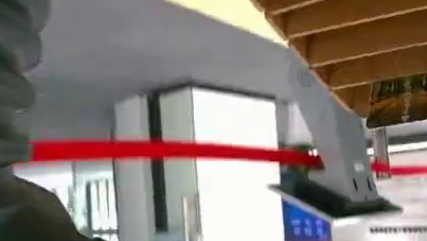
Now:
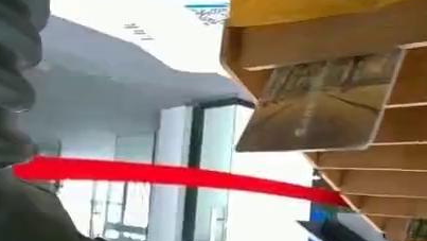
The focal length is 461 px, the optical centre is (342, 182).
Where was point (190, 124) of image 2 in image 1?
[146, 115]
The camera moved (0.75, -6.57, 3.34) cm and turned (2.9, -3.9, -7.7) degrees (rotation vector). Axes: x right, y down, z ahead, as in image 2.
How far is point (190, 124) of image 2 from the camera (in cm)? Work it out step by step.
Same point in image 1: (146, 115)
Lens distortion: small
Corrected for the turn = (146, 115) rotated by (-2.9, 3.9, 7.7) degrees = (192, 117)
Shift in y = 117 - 124 = -7 px, too small to triangulate
Estimated depth ≈ 396.3 cm
